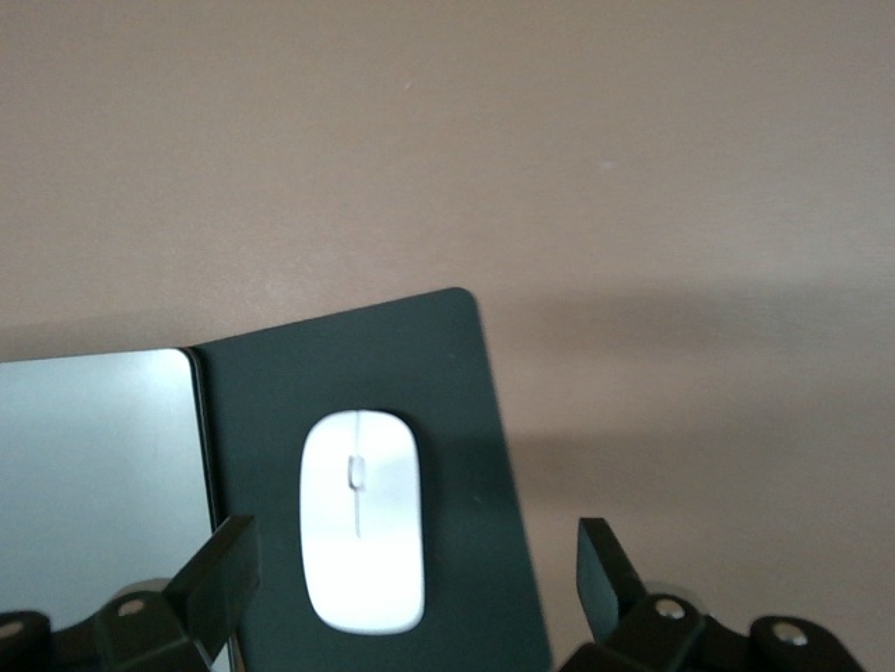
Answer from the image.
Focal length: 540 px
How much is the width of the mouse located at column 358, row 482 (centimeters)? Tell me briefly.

The width across the mouse located at column 358, row 482 works out to 5.8 cm.

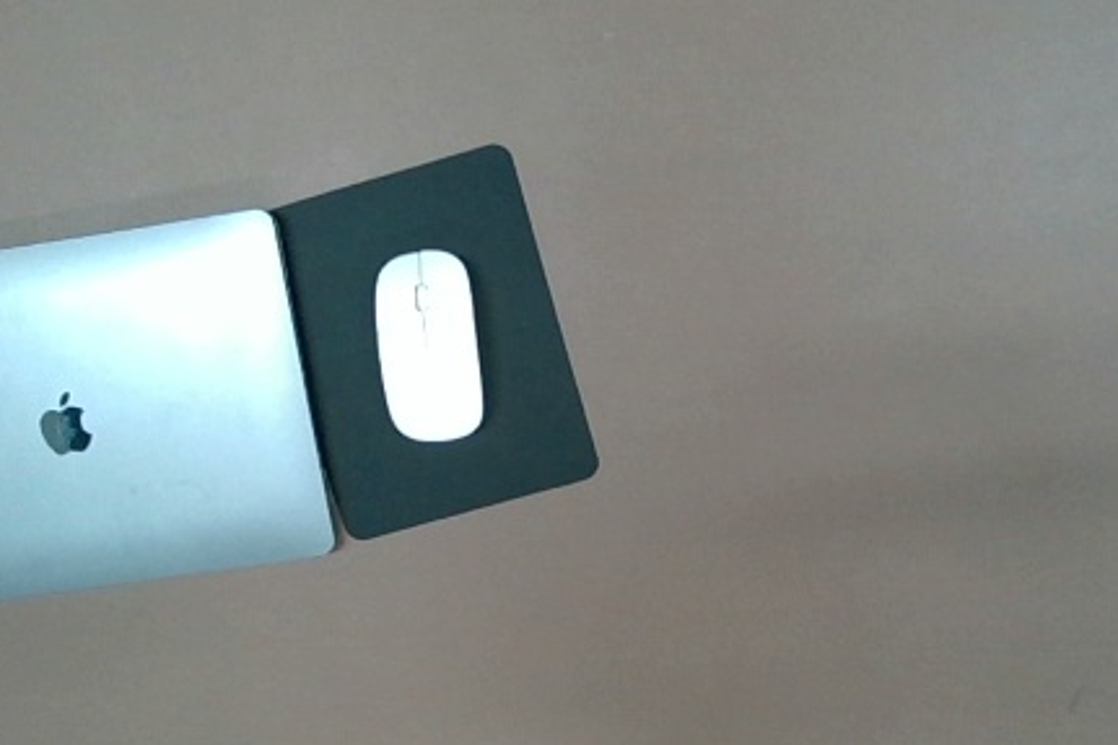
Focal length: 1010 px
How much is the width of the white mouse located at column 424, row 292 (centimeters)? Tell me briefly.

The width across the white mouse located at column 424, row 292 works out to 5.6 cm.

